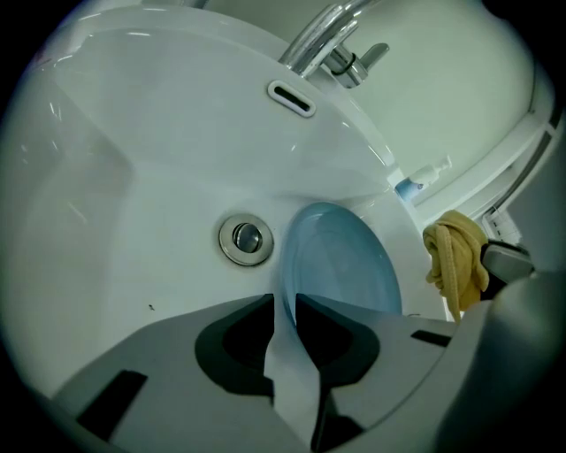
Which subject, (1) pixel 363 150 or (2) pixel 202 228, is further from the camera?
(1) pixel 363 150

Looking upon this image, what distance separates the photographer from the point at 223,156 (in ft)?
0.414

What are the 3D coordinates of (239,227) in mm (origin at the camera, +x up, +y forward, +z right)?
(0, 140, -50)

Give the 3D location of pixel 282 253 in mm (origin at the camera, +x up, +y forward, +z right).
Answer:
(-31, 160, -3)

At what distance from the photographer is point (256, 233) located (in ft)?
0.495

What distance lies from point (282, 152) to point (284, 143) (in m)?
0.011

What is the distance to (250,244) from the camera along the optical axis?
0.464 ft

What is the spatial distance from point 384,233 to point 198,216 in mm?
326

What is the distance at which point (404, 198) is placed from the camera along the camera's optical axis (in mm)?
281

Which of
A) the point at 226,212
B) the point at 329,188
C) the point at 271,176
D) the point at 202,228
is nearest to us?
the point at 202,228

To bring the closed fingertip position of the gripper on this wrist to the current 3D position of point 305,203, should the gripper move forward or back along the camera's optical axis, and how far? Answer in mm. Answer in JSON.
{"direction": "forward", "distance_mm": 96}

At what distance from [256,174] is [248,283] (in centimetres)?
12.4

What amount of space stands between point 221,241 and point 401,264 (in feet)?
1.028

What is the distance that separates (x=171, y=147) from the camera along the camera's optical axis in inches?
3.90

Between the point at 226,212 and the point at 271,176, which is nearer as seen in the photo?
the point at 226,212

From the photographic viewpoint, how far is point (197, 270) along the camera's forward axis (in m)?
0.102

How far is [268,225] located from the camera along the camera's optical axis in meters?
0.165

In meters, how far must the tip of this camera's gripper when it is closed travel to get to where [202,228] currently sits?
0.103

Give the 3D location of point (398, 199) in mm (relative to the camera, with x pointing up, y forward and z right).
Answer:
(64, 243, 251)

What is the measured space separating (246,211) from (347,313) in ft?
0.455

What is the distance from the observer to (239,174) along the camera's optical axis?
5.76 inches

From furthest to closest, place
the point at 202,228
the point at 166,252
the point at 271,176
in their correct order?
the point at 271,176 → the point at 202,228 → the point at 166,252

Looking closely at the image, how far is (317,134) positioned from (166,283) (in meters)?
0.209

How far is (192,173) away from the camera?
12.3 cm

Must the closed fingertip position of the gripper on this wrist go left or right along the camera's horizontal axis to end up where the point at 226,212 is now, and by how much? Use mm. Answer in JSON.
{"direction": "left", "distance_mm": 72}

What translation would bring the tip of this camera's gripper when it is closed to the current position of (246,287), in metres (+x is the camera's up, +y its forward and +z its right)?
(-0.005, 0.011, -0.046)

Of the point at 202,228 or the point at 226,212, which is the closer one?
the point at 202,228
